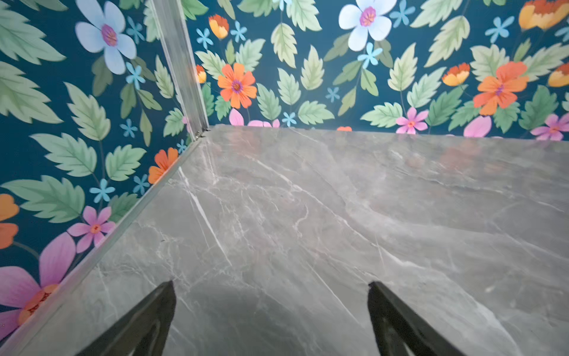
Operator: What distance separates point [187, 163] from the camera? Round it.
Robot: It's 36 cm away.
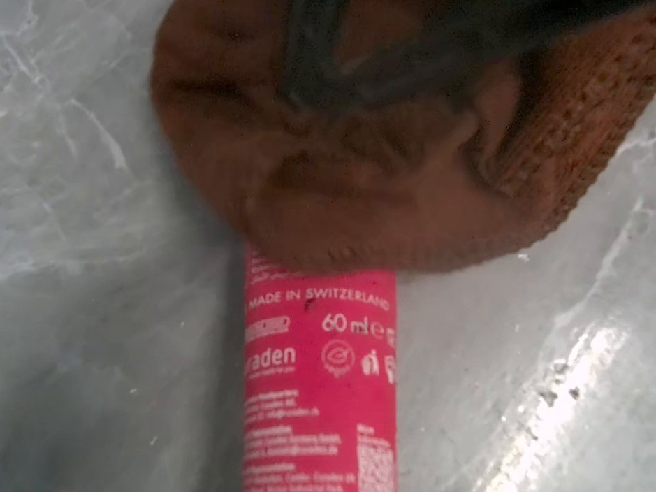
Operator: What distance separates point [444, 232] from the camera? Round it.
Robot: It's 11 cm away.
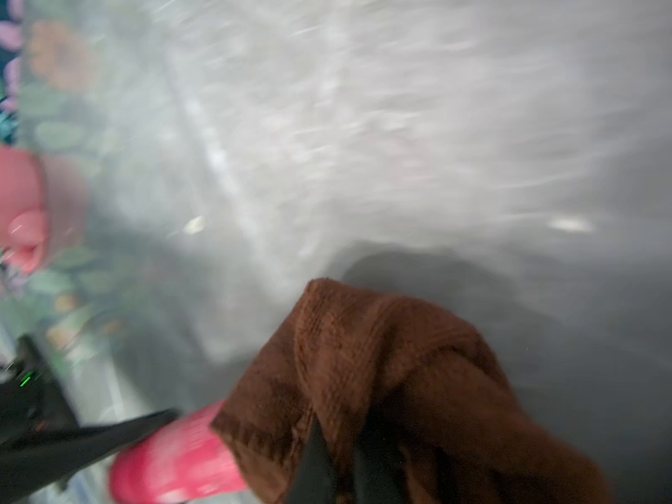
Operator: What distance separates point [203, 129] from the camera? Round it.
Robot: It's 16 cm away.
